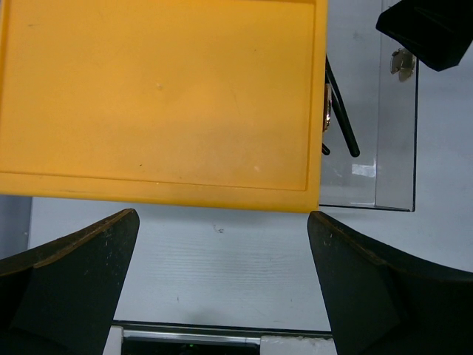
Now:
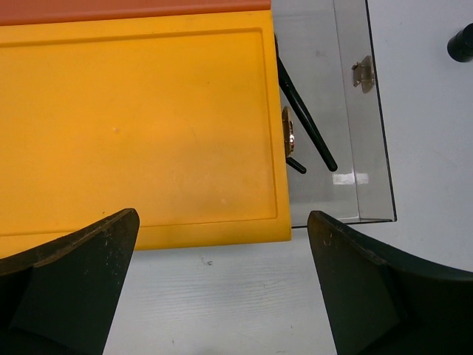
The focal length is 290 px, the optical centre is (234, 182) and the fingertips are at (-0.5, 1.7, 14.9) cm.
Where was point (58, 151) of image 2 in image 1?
[102, 101]
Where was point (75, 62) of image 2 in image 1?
[126, 13]
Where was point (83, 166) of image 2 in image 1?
[125, 118]
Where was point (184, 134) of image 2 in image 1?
[226, 98]
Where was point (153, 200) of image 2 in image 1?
[189, 158]
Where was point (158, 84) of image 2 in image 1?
[206, 46]
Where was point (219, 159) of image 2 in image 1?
[257, 127]
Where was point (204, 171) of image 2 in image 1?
[241, 138]
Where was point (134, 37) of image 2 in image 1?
out of view
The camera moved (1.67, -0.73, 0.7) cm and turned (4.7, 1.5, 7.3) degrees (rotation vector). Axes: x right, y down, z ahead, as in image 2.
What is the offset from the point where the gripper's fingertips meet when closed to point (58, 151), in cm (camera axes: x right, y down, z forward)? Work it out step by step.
In image 1: (102, 101)
Lens distortion: small
Corrected for the turn = (102, 101) rotated by (-4.7, -1.5, -7.3) degrees = (87, 143)
Shift in x = 87 - 58 = 29 px
Pixels from centre = 87 - 234 = -147 px
Depth = (focal length * move right - pixels from centre * move ahead) / shift = (290 * 1.67 - (-147) * 0.7) / 29 = (484.3 - (-102.9)) / 29 = 587.2 / 29 = 20.2 cm
Right of the camera ≈ -12.4 cm
Down from the camera ≈ -2.1 cm
From the fingertips = (right, down, depth) - fingertips = (-12.4, -2.1, 20.2) - (-0.5, 1.7, 14.9) = (-11.9, -3.8, 5.3) cm
Would the fingertips close on that exact spot? no
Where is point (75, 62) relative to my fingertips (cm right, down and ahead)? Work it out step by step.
In image 1: (126, 13)
Lens distortion: small
Corrected for the turn = (126, 13) rotated by (-4.7, -1.5, -7.3) degrees = (103, 57)
Shift in x = 103 - 75 = 28 px
Pixels from centre = 103 - 234 = -131 px
Depth = (focal length * move right - pixels from centre * move ahead) / shift = (290 * 1.67 - (-131) * 0.7) / 28 = (484.3 - (-91.7)) / 28 = 576 / 28 = 20.6 cm
Right of the camera = (x - centre x) * depth / focal length = (75 - 234) * 20.6 / 290 = -11.3 cm
Down from the camera = (y - centre y) * depth / focal length = (62 - 182) * 20.6 / 290 = -8.5 cm
From the fingertips = (right, down, depth) - fingertips = (-11.3, -8.5, 20.6) - (-0.5, 1.7, 14.9) = (-10.8, -10.2, 5.7) cm
Would the fingertips close on that exact spot? no
